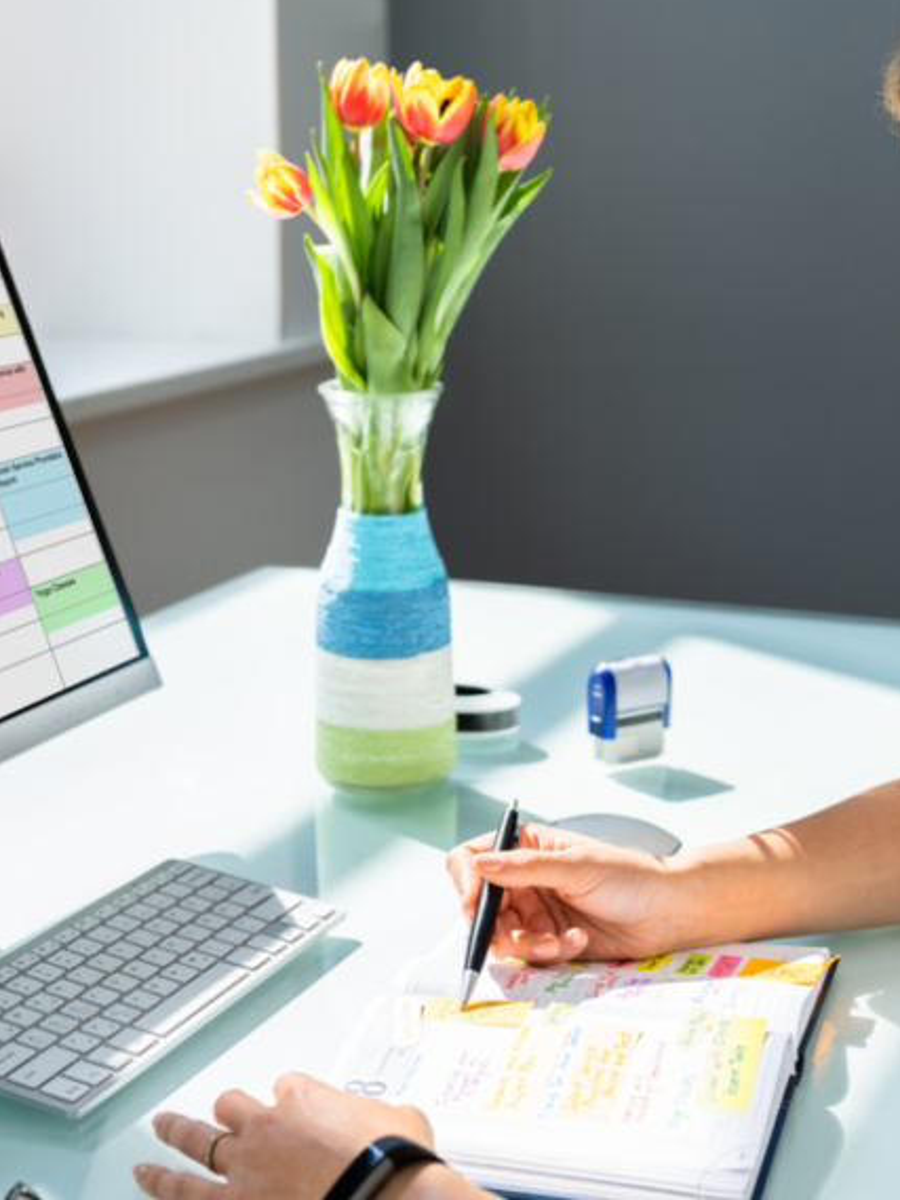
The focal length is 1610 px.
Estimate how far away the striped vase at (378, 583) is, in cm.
120.8
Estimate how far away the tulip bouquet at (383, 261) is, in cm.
115.5
